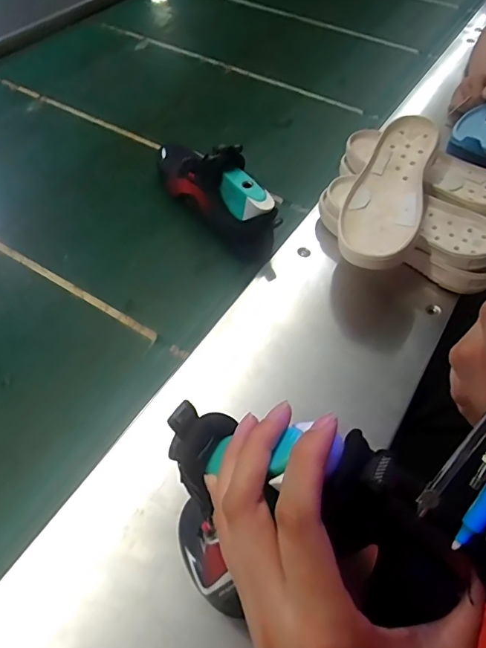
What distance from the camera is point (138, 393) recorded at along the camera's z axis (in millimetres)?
528

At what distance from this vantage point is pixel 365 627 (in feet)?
0.529

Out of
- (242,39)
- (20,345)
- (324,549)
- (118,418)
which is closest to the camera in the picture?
(324,549)

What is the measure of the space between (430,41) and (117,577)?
1.394 meters

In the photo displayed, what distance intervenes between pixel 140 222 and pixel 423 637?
0.605m

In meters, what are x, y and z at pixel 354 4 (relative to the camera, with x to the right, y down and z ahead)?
(0.287, -0.824, 1.161)

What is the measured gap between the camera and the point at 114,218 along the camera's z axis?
2.263 feet

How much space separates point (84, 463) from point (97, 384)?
92mm

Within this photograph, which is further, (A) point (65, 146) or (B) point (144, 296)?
(A) point (65, 146)

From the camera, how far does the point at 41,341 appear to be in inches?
22.22

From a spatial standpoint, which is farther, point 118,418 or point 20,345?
point 20,345

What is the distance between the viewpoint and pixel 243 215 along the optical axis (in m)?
0.589

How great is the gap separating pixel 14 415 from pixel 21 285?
183mm

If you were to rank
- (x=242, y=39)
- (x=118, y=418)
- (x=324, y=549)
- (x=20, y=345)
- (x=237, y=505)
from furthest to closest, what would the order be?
(x=242, y=39) > (x=20, y=345) > (x=118, y=418) > (x=237, y=505) > (x=324, y=549)

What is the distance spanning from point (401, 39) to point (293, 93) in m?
0.565

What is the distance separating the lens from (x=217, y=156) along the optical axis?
586mm

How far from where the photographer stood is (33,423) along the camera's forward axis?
0.510 metres

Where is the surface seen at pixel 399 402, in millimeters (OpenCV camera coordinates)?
(167, 84, 481)

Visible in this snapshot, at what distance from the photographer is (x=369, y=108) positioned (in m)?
0.906

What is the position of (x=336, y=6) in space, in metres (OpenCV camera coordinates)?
(0.247, -0.841, 1.192)

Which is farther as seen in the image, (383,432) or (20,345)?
(20,345)

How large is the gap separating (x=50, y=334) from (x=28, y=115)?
1.642ft

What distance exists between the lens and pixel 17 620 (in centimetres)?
36.8
